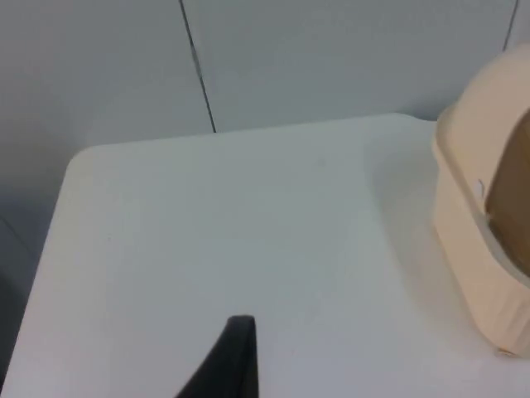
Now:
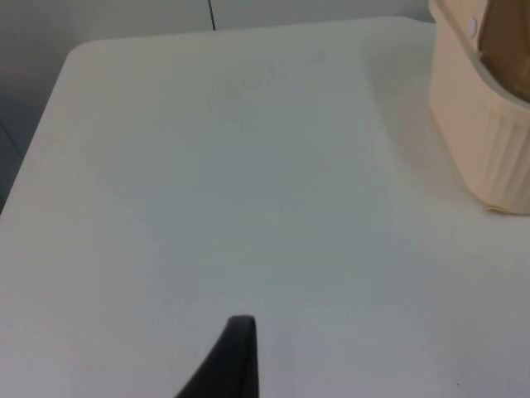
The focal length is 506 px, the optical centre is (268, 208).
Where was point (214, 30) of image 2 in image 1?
[214, 132]
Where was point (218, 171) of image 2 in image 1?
[226, 306]
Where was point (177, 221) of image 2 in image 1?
[188, 371]
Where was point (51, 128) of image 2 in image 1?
[57, 256]
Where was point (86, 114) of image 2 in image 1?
[91, 237]
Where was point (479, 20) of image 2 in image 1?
[483, 184]
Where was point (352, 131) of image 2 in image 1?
[358, 255]
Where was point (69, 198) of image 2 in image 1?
[78, 343]
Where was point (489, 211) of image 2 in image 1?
[500, 354]
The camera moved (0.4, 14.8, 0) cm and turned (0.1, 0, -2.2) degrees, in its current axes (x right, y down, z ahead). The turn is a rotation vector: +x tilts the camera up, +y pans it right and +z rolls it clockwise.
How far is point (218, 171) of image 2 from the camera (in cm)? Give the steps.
Same point in image 1: (226, 306)
Lens distortion: small
With the camera's turn undone = (226, 306) rotated by (-0.1, 0, 2.2) degrees = (222, 305)
Shift in y = 305 - 171 = 134 px
Pixels from centre = 305 - 208 = 97 px
Depth = (focal length · move down - pixels from centre · move ahead) / shift = (506 · 14.8 - 97 · 0) / 134 = (7488.8 - 0) / 134 = 7488.8 / 134 = 55.9 cm
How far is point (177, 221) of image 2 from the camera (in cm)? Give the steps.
Same point in image 1: (188, 371)
Lens distortion: small
With the camera's turn undone = (188, 371) rotated by (-0.1, 0, 2.2) degrees = (182, 369)
Shift in y = 369 - 221 = 148 px
Pixels from centre = 369 - 208 = 161 px
Depth = (focal length · move down - pixels from centre · move ahead) / shift = (506 · 14.8 - 161 · 0) / 148 = (7488.8 - 0) / 148 = 7488.8 / 148 = 50.6 cm
